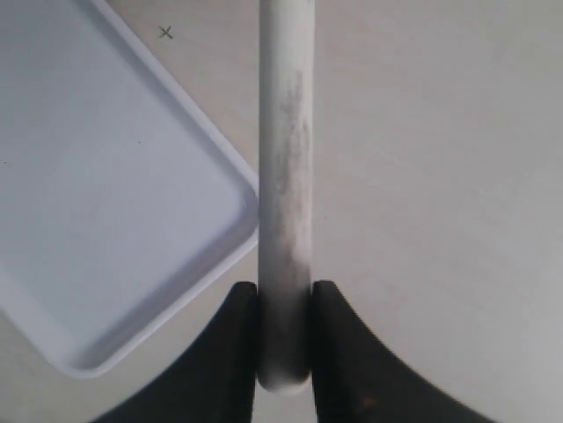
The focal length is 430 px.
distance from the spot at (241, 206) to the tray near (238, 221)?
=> ~0.010 m.
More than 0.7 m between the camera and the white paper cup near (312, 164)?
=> I don't see a white paper cup.
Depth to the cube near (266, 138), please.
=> I can't answer that: there isn't a cube in the photo.
